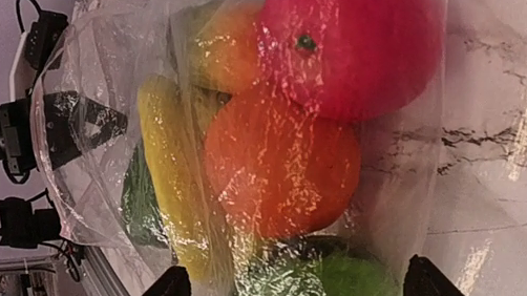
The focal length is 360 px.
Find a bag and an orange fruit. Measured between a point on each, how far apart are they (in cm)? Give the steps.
Bag: at (276, 92), depth ~ 13.3 cm
Orange fruit: at (281, 164), depth ~ 13.1 cm
Gap across the image ~ 2.6 cm
Depth gap = 13.3 - 13.1 = 0.2 cm
Total distance = sqrt(gap across the image**2 + depth gap**2) = sqrt(2.6**2 + 0.2**2) = 2.6 cm
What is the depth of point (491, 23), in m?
0.14
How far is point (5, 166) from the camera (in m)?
0.28
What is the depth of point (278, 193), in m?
0.13
